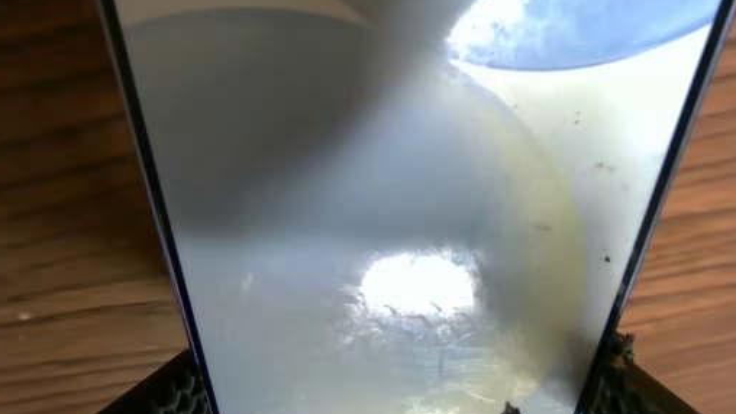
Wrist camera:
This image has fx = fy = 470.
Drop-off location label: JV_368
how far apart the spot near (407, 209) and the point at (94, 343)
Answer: 8.3 centimetres
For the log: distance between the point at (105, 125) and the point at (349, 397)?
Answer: 6.4 centimetres
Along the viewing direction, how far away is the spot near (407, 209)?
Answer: 6.7 centimetres
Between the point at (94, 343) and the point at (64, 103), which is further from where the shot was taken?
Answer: The point at (94, 343)
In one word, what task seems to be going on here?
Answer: Unclear
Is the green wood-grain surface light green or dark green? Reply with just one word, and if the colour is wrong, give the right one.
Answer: Brown
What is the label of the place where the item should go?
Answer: The item should go to JV_368.
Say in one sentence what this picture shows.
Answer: A shiny, pale flat surface with thin dark edges and bright glare fills the middle of the view, with a wood-grain surface on both sides and dark parts at the lower corners.
